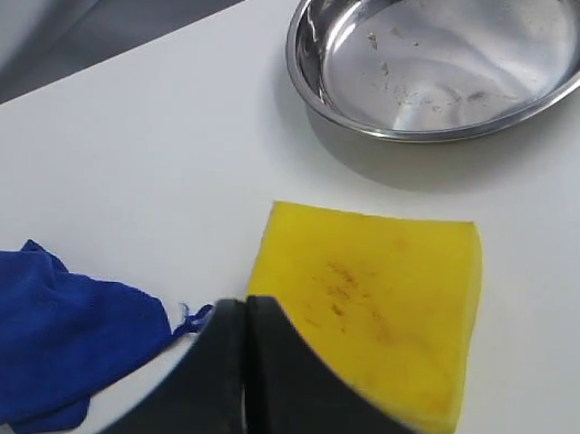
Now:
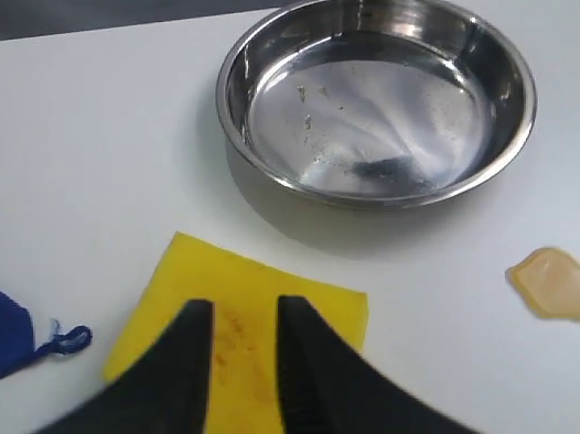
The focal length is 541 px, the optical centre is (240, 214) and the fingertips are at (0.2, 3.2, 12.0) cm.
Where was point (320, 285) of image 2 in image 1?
[424, 223]
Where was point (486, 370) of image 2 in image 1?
out of view
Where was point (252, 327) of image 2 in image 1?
[364, 276]
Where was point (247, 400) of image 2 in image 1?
[370, 343]
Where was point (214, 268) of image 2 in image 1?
[316, 227]
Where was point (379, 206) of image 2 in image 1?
[475, 133]
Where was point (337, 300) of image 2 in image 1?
[443, 234]
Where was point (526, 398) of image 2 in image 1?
out of view
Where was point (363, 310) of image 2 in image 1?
[473, 238]
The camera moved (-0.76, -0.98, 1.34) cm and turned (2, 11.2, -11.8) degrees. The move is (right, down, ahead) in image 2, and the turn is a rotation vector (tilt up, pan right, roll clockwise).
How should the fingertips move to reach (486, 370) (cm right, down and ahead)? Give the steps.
In image 1: out of view, so can't triangulate
Depth by eye ≈ 32.8 cm
Right of the camera ≈ 14.7 cm
Down from the camera ≈ 9.4 cm
Offset = (right, down, depth) − fingertips = (14.7, 9.4, 32.8) − (0.2, 3.2, 12.0) = (14.5, 6.2, 20.8) cm
Between the fingers? no
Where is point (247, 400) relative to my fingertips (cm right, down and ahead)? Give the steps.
In image 1: (370, 343)
Lens distortion: small
With the camera's turn undone = (370, 343) rotated by (-2, -11.2, 11.8) degrees = (233, 373)
Parallax in y = 373 − 400 = -27 px
Pixels from centre = 373 − 214 = 159 px
Depth = (focal length × move down − pixels from centre × move ahead) / parallax = (541 × (-0.98) − 159 × 1.34) / (-27) = (-530.18 − 213.06) / (-27) = -743.24 / (-27) = 27.5 cm
Right of the camera = (x − centre x) × depth / focal length = (247 − 240) × 27.5 / 541 = 0.4 cm
Down from the camera = (y − centre y) × depth / focal length = (400 − 214) × 27.5 / 541 = 9.5 cm
Offset = (right, down, depth) − fingertips = (0.4, 9.5, 27.5) − (0.2, 3.2, 12.0) = (0.2, 6.3, 15.5) cm
Between the fingers? no
